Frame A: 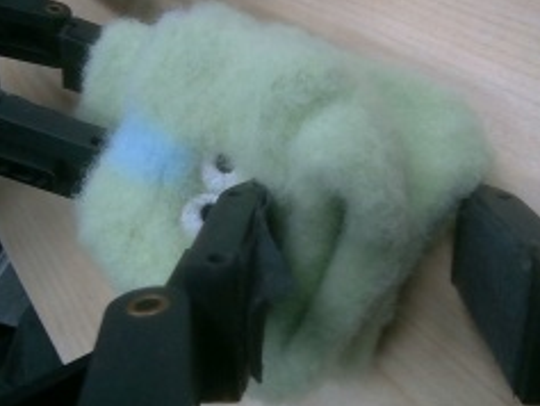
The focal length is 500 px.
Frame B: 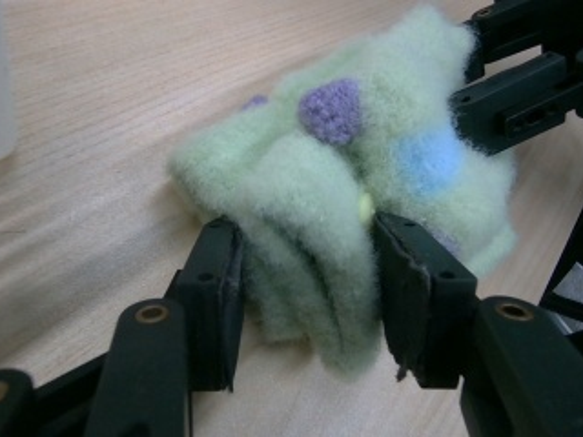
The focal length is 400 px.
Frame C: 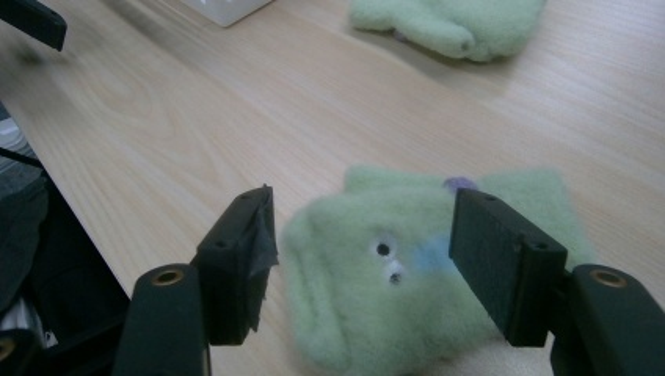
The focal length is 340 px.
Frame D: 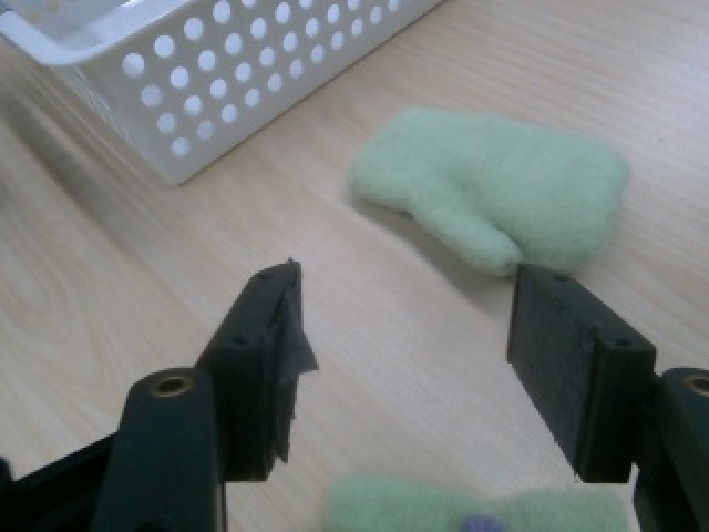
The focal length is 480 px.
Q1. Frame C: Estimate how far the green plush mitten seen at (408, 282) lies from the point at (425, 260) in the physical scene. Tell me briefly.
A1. roughly 0.012 metres

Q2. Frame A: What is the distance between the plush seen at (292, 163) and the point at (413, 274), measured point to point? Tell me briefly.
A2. approx 0.043 metres

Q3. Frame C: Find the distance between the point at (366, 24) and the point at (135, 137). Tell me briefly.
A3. My estimate is 0.164 metres.

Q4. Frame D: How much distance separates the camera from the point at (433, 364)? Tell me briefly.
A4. Approximately 0.186 metres.

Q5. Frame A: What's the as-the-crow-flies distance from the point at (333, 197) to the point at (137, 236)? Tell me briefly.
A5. It's about 0.041 metres.

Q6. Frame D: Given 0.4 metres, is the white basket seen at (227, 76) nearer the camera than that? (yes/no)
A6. Yes

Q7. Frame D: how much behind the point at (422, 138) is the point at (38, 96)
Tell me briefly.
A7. 0.079 metres.

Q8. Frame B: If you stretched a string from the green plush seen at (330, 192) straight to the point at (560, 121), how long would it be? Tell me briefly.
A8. Around 0.092 metres.

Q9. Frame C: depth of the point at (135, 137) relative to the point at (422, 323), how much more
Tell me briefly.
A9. by 0.076 metres

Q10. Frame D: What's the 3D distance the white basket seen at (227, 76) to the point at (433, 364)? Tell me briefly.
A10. Straight line: 0.163 metres.

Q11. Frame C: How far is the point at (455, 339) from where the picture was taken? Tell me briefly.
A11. I'd estimate 0.123 metres.

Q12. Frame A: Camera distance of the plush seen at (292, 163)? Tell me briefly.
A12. The plush seen at (292, 163) sits about 0.088 metres away.

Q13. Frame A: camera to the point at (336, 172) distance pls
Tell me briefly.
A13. The depth is 0.083 metres.

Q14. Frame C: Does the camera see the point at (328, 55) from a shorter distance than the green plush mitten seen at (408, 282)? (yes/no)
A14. No

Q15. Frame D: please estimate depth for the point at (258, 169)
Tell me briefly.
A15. 0.252 metres from the camera.

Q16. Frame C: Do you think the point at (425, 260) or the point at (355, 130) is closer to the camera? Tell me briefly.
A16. The point at (425, 260) is in front.

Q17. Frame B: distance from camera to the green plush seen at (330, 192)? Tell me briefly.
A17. It's roughly 0.089 metres from the lens.

